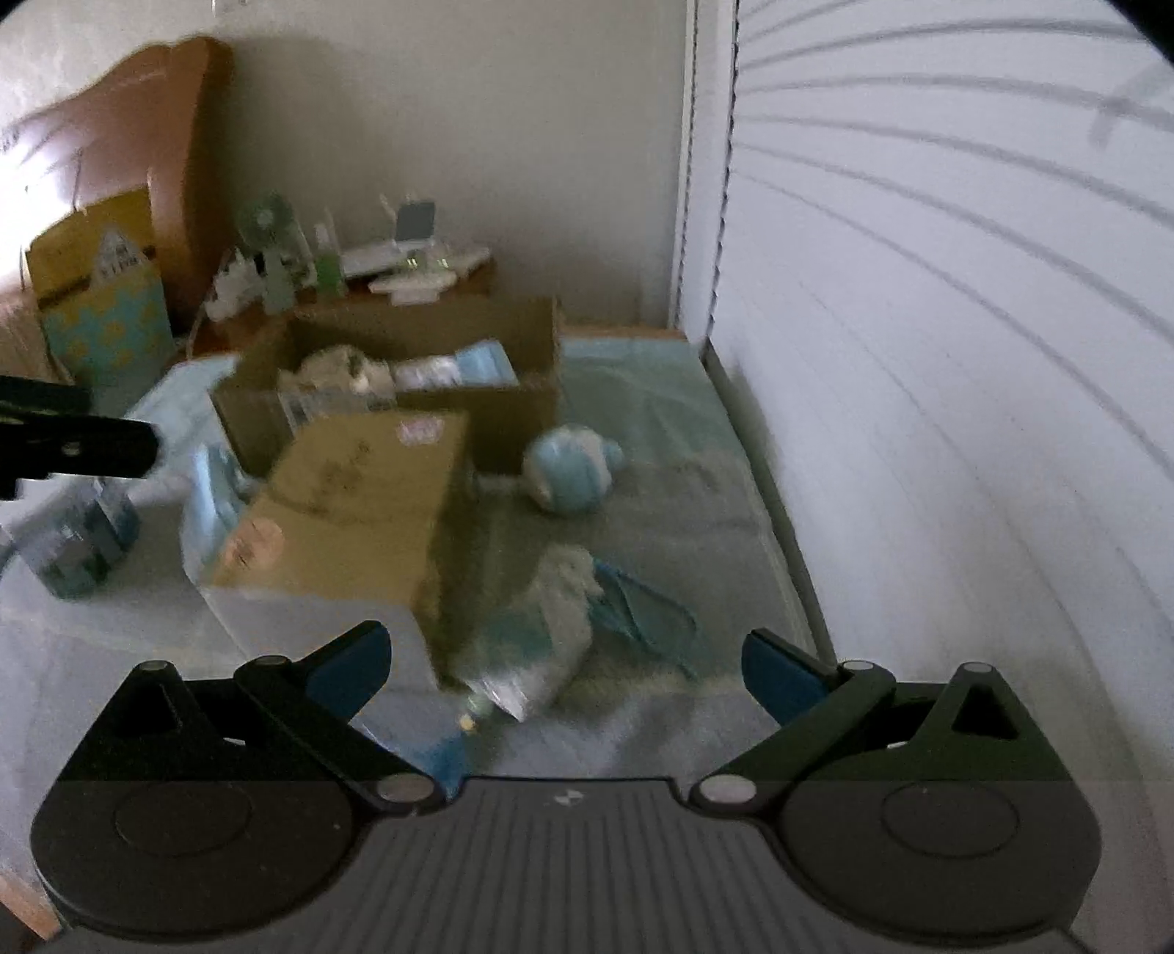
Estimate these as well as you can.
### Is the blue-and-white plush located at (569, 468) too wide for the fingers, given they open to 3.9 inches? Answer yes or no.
no

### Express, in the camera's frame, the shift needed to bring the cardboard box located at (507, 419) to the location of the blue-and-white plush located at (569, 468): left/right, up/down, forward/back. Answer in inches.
1.4 inches right; 1.1 inches down; 0.9 inches back

